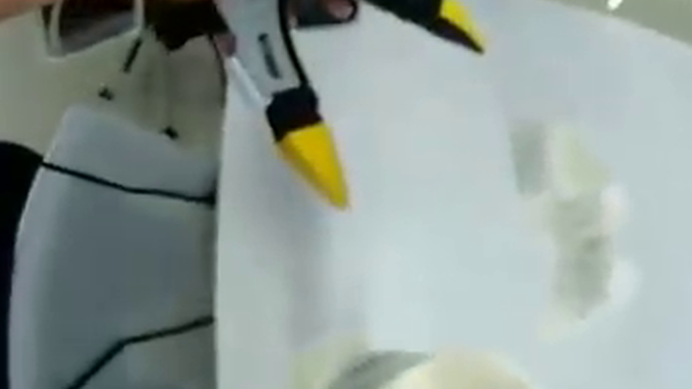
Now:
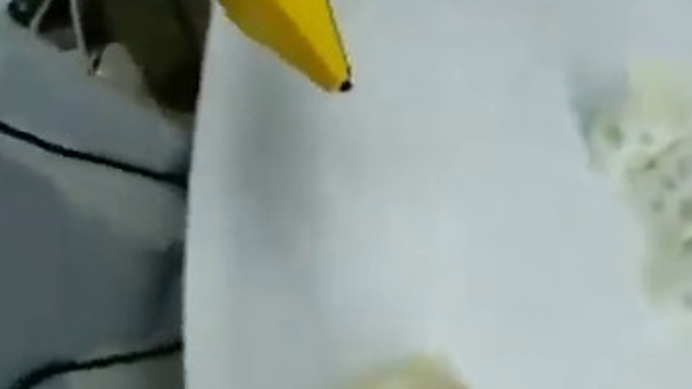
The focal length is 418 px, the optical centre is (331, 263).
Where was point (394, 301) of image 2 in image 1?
[359, 300]
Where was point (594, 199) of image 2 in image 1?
[516, 232]
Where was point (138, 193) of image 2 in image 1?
[182, 212]
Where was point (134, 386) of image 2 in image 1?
[173, 353]
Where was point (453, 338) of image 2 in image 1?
[397, 327]
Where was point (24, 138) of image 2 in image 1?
[102, 183]
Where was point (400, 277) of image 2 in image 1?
[364, 284]
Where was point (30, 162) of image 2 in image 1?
[107, 197]
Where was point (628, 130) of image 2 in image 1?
[545, 187]
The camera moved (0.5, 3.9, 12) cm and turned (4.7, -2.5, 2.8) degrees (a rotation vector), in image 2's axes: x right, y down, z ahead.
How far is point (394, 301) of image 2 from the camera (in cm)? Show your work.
Same point in image 1: (359, 300)
Lens distortion: small
With the camera's turn undone = (359, 300) rotated by (-4.7, 2.5, -2.8) degrees = (380, 333)
Parallax in y = 333 - 301 = 32 px
Pixels from centre = 333 - 263 = 70 px
Depth = (focal length × move down - pixels from centre × move ahead) / parallax = (418 × 3.9 - 70 × 12) / 32 = (1630.2 - 840) / 32 = 790.2 / 32 = 24.7 cm
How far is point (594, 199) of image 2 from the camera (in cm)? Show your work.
Same point in image 1: (516, 232)
Lens distortion: too large to triangulate
Estimated depth ≈ 26.8 cm
